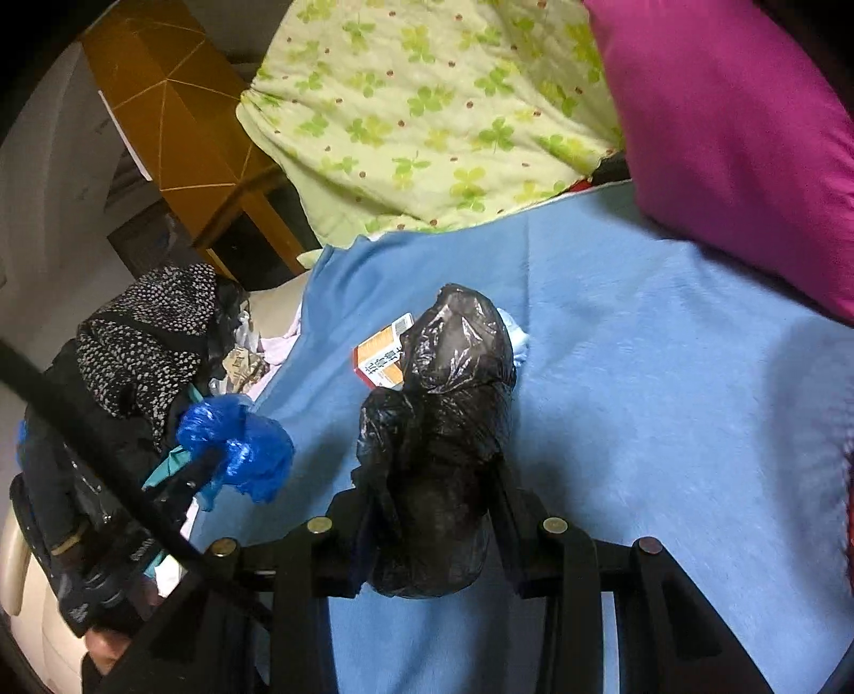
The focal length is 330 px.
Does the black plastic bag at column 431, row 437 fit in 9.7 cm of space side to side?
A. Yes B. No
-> A
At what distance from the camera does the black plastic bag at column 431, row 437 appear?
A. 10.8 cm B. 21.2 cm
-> A
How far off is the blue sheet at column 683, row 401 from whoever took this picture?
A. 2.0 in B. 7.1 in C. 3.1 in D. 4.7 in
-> B
